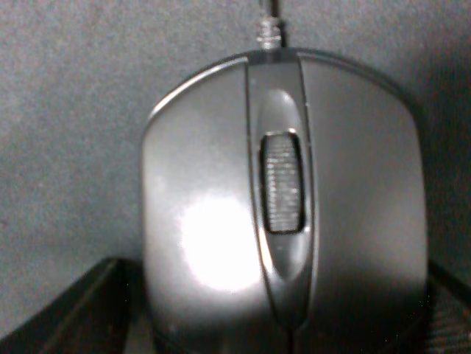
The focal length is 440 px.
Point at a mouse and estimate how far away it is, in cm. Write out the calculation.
Pixel: (285, 221)
Endpoints: (142, 203), (424, 197)
Size in pixels = sqrt((424 - 142)^2 + (203 - 197)^2) = 282 px
True size ≈ 5.8 cm
Distance from the camera = focal length * true size / size in pixels = 440 * 5.8 / 282 = 9.0 cm
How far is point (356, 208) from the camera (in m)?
0.09
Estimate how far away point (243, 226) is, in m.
0.09
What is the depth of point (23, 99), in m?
0.11
